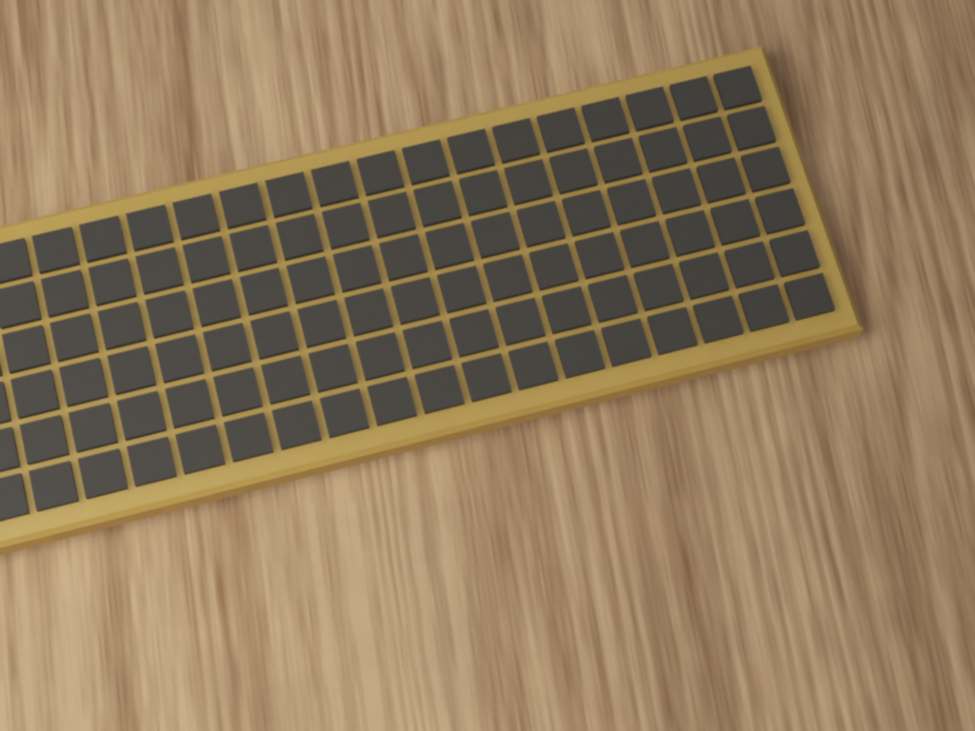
Input: what is distance of the keyboard at (405, 294) to the camera
A) 71.6cm
B) 7.6cm
C) 16.0cm
D) 33.8cm
Output: A) 71.6cm
Input: Distance of the point at (53, 333) from the lens?
A) 35.5cm
B) 70.8cm
Output: B) 70.8cm
Input: How distant is the point at (667, 510) from the keyboard at (405, 294)?
A) 13.4cm
B) 20.1cm
Output: A) 13.4cm
